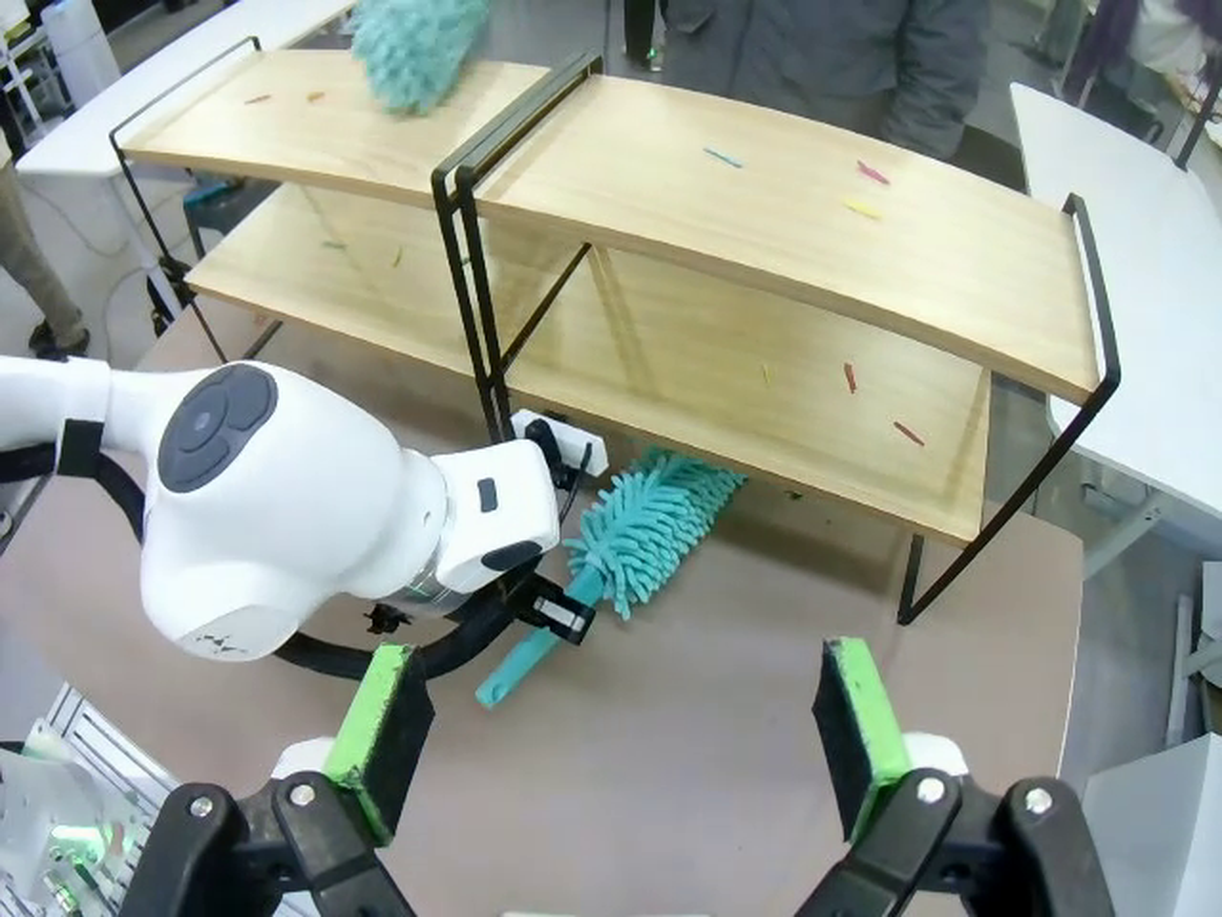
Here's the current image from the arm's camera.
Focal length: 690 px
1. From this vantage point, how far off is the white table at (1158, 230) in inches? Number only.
38.4
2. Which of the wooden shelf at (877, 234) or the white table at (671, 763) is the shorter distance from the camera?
wooden shelf
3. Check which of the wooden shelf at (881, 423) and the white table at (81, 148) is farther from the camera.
white table
